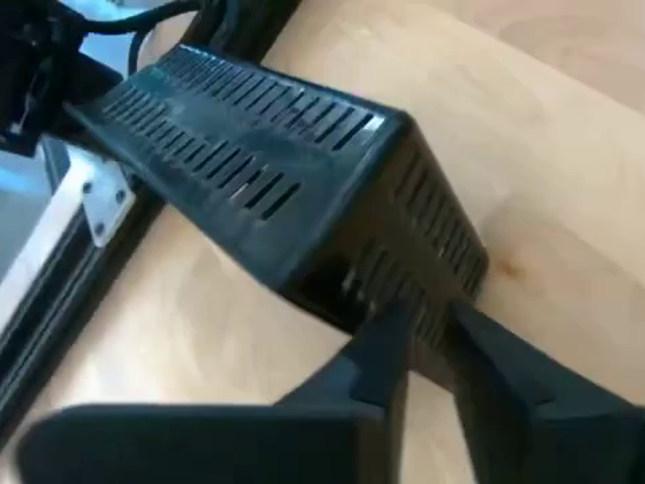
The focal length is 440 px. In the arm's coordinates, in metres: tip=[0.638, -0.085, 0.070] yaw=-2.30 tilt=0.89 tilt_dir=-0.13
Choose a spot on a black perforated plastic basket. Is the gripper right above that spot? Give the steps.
Black perforated plastic basket: at (293, 166)
Going straight down, the gripper lands at: (512, 346)
Error right in the picture ≈ -0.011 m
Error up in the picture ≈ 0.030 m
Picture right, in the arm's axes = (cos(yaw), sin(yaw)) = (cos(-2.30), sin(-2.30)) = (-0.666, -0.746)
Picture up, in the arm's axes = (-sin(yaw), cos(yaw)) = (0.746, -0.666)
Move = error right · picture right + error up · picture up = -0.011 · (-0.666, -0.746) + 0.030 · (0.746, -0.666) = (0.030, -0.012) m
New position = tip + move = (0.638, -0.085) + (0.030, -0.012) = (0.668, -0.097) m
Length of the move = √(0.030² + (-0.012)²) = 0.032 m
Lined up (within 0.02 m)? 0.032 ≥ 0.02, so no
